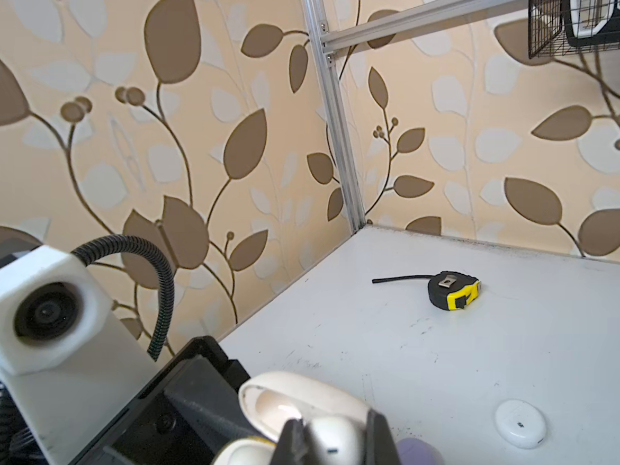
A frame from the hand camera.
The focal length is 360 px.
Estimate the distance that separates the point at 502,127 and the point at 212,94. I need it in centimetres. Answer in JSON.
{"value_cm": 53.3}

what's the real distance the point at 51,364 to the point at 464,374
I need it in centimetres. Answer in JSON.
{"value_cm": 46.0}

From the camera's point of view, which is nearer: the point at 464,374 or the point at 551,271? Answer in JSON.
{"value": "point at 464,374"}

